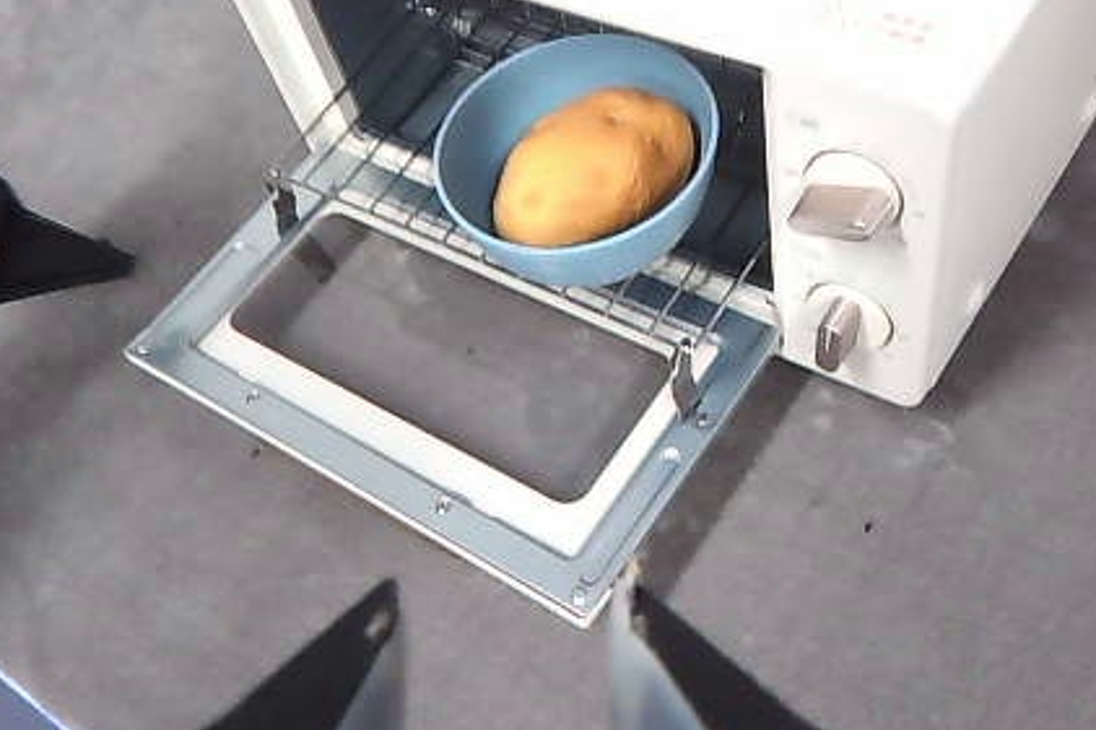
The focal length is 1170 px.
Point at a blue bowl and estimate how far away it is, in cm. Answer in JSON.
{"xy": [554, 74], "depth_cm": 51.0}
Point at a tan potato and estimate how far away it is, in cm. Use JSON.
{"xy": [606, 159], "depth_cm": 47.2}
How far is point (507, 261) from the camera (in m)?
0.478
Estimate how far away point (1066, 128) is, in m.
0.515
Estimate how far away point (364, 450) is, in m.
0.569
